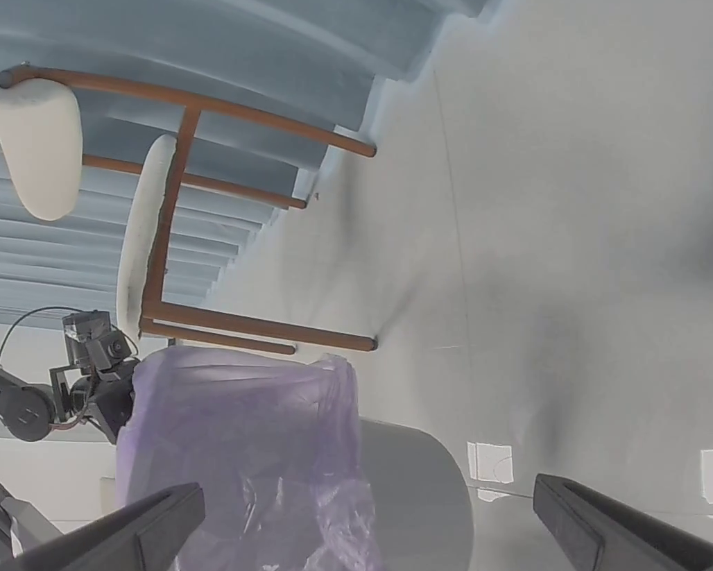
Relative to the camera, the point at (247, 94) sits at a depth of 68.9 cm.
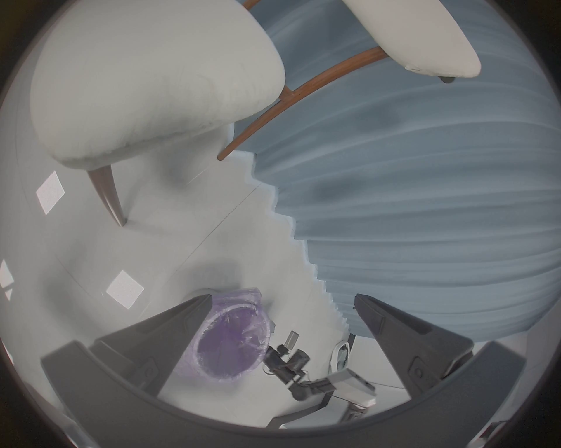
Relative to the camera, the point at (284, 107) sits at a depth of 31.1 cm.
